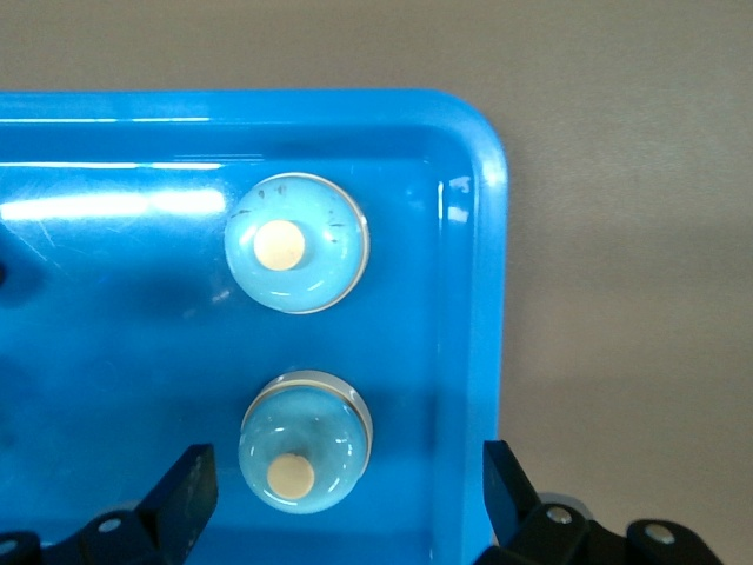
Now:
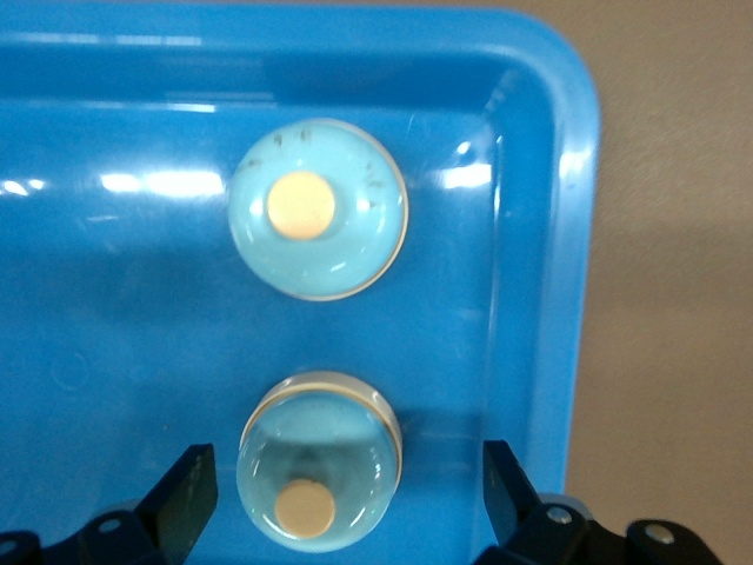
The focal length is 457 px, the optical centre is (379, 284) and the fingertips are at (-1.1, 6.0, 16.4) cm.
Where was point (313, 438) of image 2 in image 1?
[297, 423]
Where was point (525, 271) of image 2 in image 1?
[460, 282]
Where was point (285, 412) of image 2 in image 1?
[275, 403]
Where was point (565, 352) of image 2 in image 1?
[491, 344]
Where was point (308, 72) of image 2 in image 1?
[285, 137]
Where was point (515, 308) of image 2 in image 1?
[454, 312]
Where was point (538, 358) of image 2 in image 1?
[471, 350]
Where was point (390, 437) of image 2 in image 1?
[359, 420]
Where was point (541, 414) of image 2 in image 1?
[476, 392]
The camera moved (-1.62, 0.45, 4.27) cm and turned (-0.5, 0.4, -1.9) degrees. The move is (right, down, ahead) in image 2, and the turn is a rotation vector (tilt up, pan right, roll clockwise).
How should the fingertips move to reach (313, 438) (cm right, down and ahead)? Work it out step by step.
Match in image 1: (297, 423)
Lens distortion: small
Without the rotation = (297, 423) rotated by (0.5, -0.4, 1.9) degrees = (289, 416)
Parallax in x = 289 - 313 = -24 px
Pixels from centre = 289 - 379 = -90 px
Depth = (focal length * move right - pixels from centre * move ahead) / parallax = (457 * (-1.62) - (-90) * 4.27) / (-24) = (-740.34 - (-384.3)) / (-24) = -356.04 / (-24) = 14.8 cm
Right of the camera = (x - centre x) * depth / focal length = (313 - 379) * 14.8 / 457 = -2.1 cm
Down from the camera = (y - centre y) * depth / focal length = (438 - 284) * 14.8 / 457 = 5.0 cm
Offset = (right, down, depth) - fingertips = (-2.1, 5.0, 14.8) - (-1.1, 6.0, 16.4) = (-1.0, -1.0, -1.6) cm
Between the fingers? maybe
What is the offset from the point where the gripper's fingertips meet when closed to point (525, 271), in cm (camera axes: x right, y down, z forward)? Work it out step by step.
Match in image 1: (460, 282)
Lens distortion: small
Without the rotation = (460, 282) rotated by (0.5, -0.4, 1.9) degrees = (457, 281)
Parallax in x = 457 - 525 = -68 px
Pixels from centre = 457 - 379 = 78 px
Depth = (focal length * move right - pixels from centre * move ahead) / parallax = (457 * (-1.62) - 78 * 4.27) / (-68) = (-740.34 - 333.06) / (-68) = -1073.4 / (-68) = 15.8 cm
Right of the camera = (x - centre x) * depth / focal length = (525 - 379) * 15.8 / 457 = 5.0 cm
Down from the camera = (y - centre y) * depth / focal length = (271 - 284) * 15.8 / 457 = -0.4 cm
Offset = (right, down, depth) - fingertips = (5.0, -0.4, 15.8) - (-1.1, 6.0, 16.4) = (6.1, -6.4, -0.6) cm
Between the fingers? no
